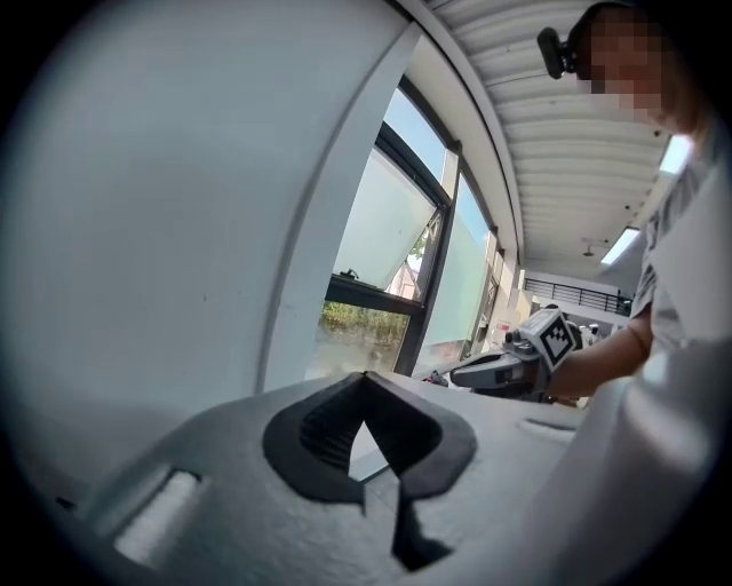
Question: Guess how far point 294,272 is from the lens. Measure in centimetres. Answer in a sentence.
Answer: The depth of point 294,272 is 30.9 cm.

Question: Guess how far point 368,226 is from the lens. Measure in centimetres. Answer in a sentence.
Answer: The depth of point 368,226 is 94.0 cm.

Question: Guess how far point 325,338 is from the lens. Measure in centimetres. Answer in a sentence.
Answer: The depth of point 325,338 is 81.1 cm.

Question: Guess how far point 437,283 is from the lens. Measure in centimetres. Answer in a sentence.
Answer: The depth of point 437,283 is 116.4 cm.

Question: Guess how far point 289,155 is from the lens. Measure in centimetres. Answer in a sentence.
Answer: The depth of point 289,155 is 26.8 cm.

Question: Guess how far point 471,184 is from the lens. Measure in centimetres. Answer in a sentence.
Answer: The depth of point 471,184 is 154.9 cm.

